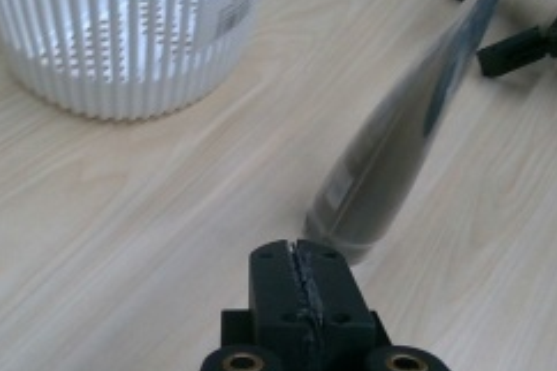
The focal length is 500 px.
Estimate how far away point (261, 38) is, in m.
0.335
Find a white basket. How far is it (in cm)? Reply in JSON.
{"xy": [125, 40], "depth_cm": 22.4}
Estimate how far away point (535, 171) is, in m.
0.319
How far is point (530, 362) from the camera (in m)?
0.245
